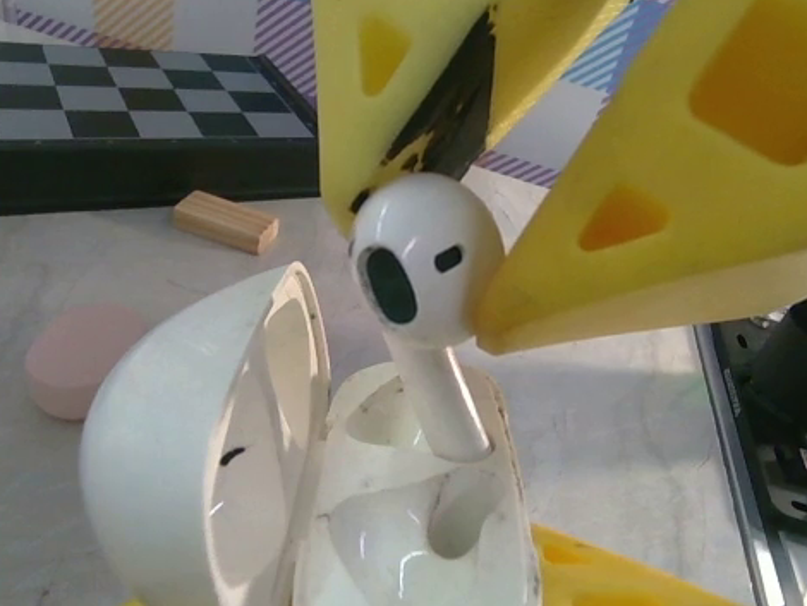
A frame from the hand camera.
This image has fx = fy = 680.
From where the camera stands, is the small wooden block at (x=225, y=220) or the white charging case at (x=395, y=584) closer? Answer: the white charging case
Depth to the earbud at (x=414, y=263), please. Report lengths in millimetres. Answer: 53 millimetres
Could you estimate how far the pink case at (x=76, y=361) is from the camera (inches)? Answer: 12 inches
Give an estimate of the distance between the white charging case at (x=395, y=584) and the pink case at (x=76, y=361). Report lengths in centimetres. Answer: 28 centimetres
